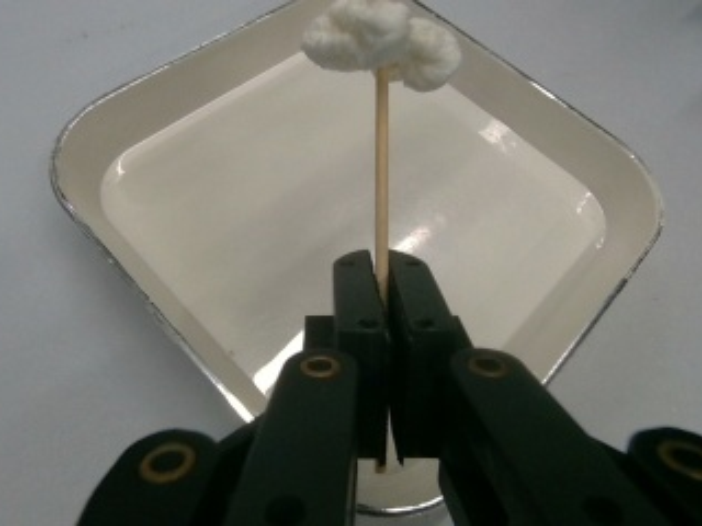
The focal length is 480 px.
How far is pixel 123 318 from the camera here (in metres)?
0.132

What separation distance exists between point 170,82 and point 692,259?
0.190 m

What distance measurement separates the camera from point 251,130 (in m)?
0.168

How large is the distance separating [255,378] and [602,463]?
93 mm

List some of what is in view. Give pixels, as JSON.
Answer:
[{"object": "thin wooden skewer", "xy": [382, 165]}]

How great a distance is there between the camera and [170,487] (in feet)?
0.172

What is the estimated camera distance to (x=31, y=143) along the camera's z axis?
15.4 centimetres

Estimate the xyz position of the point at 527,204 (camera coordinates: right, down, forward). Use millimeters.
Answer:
(62, -20, 170)

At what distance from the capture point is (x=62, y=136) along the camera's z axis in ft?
0.439

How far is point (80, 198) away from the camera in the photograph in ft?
0.447

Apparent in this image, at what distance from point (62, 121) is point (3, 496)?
11.9cm

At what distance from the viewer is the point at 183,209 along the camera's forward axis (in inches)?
5.88

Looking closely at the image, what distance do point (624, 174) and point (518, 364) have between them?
0.414ft

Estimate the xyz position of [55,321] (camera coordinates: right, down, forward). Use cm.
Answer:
(-8.3, 1.6, 12.9)

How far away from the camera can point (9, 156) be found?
0.151 meters

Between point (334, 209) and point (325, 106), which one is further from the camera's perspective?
point (325, 106)

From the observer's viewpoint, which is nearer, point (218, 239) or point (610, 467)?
point (610, 467)
